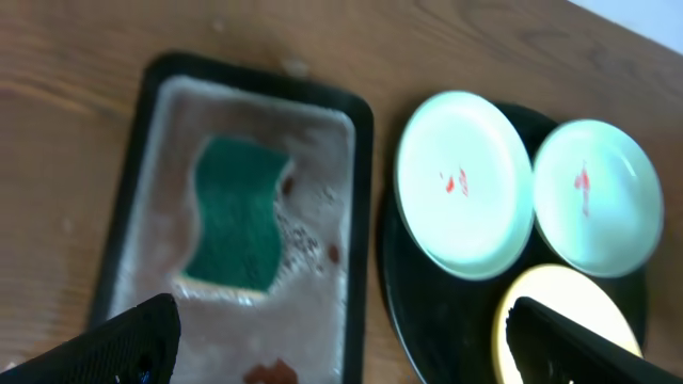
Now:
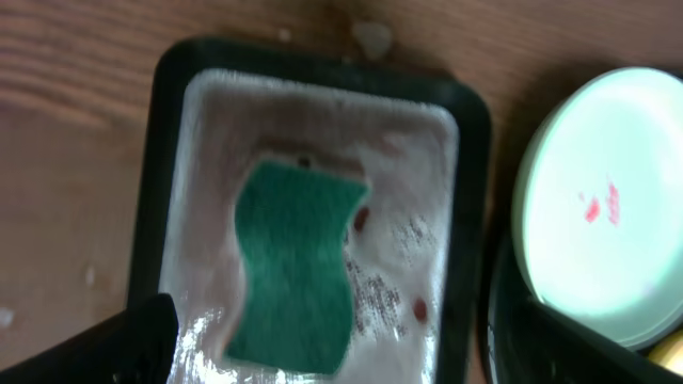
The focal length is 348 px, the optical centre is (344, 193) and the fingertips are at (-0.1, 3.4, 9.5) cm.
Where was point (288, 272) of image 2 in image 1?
[234, 213]
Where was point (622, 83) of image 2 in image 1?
[454, 101]
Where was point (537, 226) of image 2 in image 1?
[411, 192]
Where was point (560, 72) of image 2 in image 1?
[423, 99]
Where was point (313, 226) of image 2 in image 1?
[251, 182]
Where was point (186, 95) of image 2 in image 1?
[160, 93]
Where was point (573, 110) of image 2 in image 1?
[424, 116]
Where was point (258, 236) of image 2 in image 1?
[212, 188]
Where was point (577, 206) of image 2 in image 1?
[439, 181]
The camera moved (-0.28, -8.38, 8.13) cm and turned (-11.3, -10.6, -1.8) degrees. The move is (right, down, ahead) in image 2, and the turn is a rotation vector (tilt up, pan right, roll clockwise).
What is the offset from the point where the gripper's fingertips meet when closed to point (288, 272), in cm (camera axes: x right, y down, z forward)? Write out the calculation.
In image 1: (234, 213)
Lens distortion: small
Without the rotation = (234, 213) rotated by (11.3, 10.6, 1.8) degrees = (302, 142)
Disparity in y = 142 - 272 = -130 px
Pixels from centre = 142 - 193 = -51 px
Depth = (focal length · move down - pixels from centre · move ahead) / disparity = (348 · (-8.38) - (-51) · 8.13) / (-130) = (-2916.24 - (-414.63)) / (-130) = -2501.61 / (-130) = 19.2 cm
Right of the camera = (x - centre x) · depth / focal length = (288 - 344) · 19.2 / 348 = -3.1 cm
Down from the camera = (y - centre y) · depth / focal length = (272 - 193) · 19.2 / 348 = 4.4 cm
From the fingertips = (right, down, depth) - fingertips = (-3.1, 4.4, 19.2) - (-0.1, 3.4, 9.5) = (-3.0, 1.0, 9.7) cm
Is that point where the fingertips would close? no
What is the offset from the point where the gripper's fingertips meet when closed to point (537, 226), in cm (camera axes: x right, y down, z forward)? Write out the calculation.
In image 1: (411, 192)
Lens distortion: small
Without the rotation = (411, 192) rotated by (11.3, 10.6, 1.8) degrees = (485, 124)
Disparity in y = 124 - 226 = -102 px
Pixels from centre = 124 - 193 = -69 px
Depth = (focal length · move down - pixels from centre · move ahead) / disparity = (348 · (-8.38) - (-69) · 8.13) / (-102) = (-2916.24 - (-560.97)) / (-102) = -2355.27 / (-102) = 23.1 cm
Right of the camera = (x - centre x) · depth / focal length = (537 - 344) · 23.1 / 348 = 12.8 cm
Down from the camera = (y - centre y) · depth / focal length = (226 - 193) · 23.1 / 348 = 2.2 cm
From the fingertips = (right, down, depth) - fingertips = (12.8, 2.2, 23.1) - (-0.1, 3.4, 9.5) = (12.9, -1.2, 13.6) cm
Is that point where the fingertips would close? no
